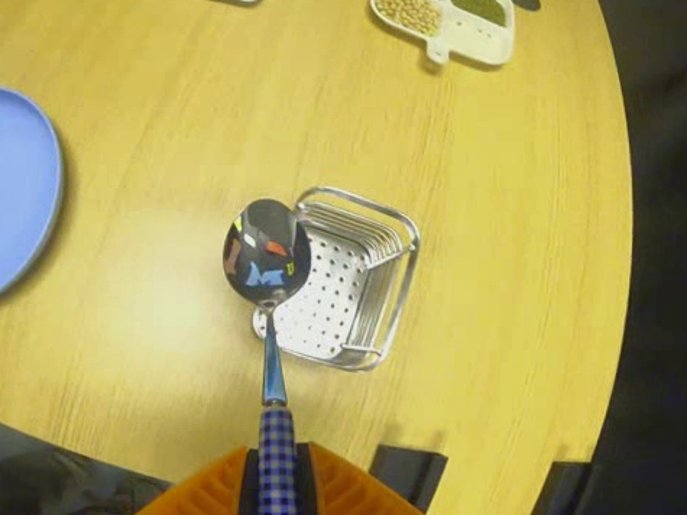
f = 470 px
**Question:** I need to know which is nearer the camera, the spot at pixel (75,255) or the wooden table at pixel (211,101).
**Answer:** spot at pixel (75,255)

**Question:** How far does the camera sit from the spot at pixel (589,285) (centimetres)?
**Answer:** 41.3

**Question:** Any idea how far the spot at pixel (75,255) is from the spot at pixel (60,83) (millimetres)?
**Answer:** 194

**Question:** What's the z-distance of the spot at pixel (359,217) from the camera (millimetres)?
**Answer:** 337

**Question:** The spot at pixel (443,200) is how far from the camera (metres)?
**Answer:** 0.398

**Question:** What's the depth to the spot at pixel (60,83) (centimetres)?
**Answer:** 35.0

